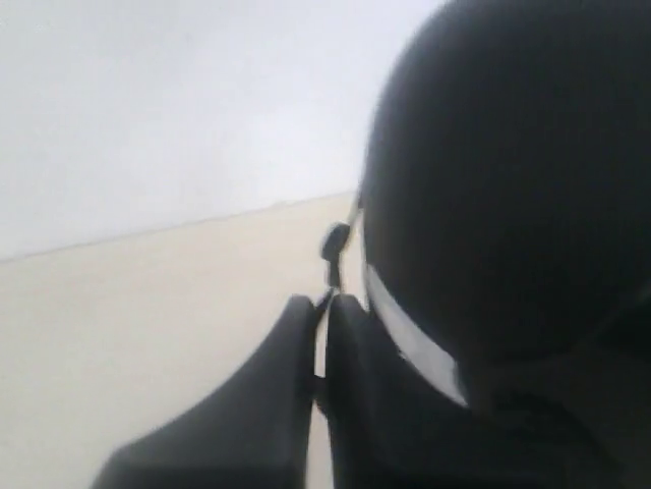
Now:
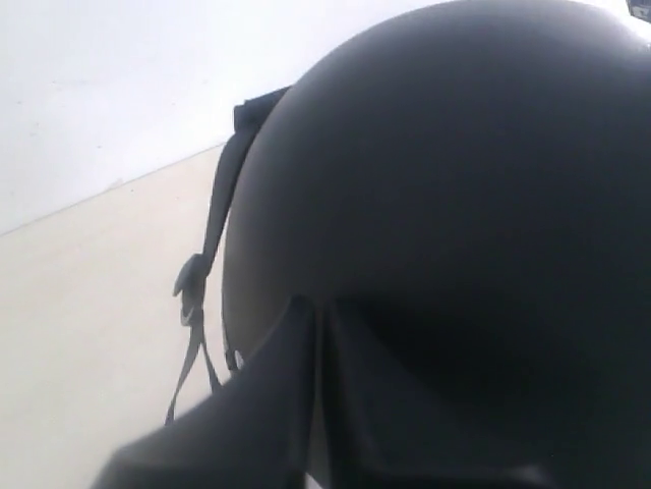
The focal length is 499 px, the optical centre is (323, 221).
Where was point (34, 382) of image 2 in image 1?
[188, 349]
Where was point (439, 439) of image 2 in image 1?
on the gripper
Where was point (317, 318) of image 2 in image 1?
on the gripper
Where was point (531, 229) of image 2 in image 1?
out of view
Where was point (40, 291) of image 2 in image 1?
[210, 278]
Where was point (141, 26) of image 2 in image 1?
[342, 67]
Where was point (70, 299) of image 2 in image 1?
[232, 289]
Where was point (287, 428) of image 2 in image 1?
on the gripper
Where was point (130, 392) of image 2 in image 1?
hidden
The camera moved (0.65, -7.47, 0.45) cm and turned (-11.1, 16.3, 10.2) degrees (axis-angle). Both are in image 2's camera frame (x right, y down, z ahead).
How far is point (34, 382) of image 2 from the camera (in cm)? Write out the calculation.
Same point in image 1: (188, 349)
Lens distortion: small
With the camera's turn undone = (188, 349) rotated by (11.1, -16.3, -10.2) degrees = (47, 295)
Parallax in y = 295 − 382 = -87 px
Pixels from centre = 295 − 221 = 74 px
Depth = (focal length × move down − pixels from centre × move ahead) ÷ parallax = (499 × (-7.47) − 74 × 0.45) ÷ (-87) = (-3727.53 − 33.3) ÷ (-87) = -3760.83 ÷ (-87) = 43.2 cm
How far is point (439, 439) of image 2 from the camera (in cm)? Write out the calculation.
Same point in image 1: it moves with the camera, so can't triangulate
Depth by eye ≈ 5.9 cm
